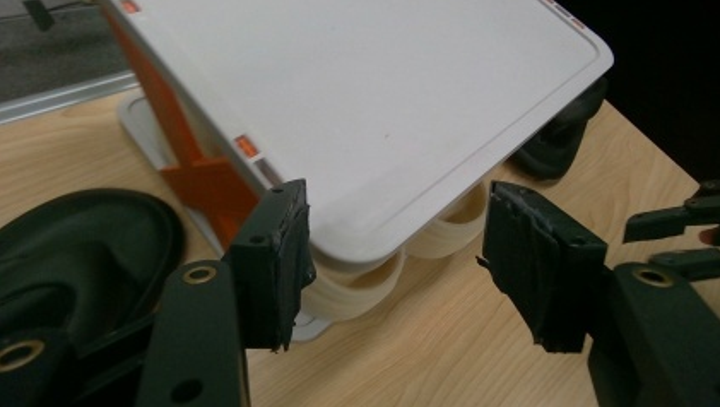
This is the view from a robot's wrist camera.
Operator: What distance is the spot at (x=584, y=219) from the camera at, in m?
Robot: That's 0.399 m.
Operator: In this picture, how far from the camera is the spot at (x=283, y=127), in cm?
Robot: It's roughly 14.7 cm from the lens.
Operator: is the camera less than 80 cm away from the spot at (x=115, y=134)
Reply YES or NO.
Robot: YES
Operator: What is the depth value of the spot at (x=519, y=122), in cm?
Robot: Depth: 18.0 cm.
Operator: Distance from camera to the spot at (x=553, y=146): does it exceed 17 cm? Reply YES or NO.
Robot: YES
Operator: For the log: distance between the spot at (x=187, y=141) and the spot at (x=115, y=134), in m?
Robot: 0.184 m or so.
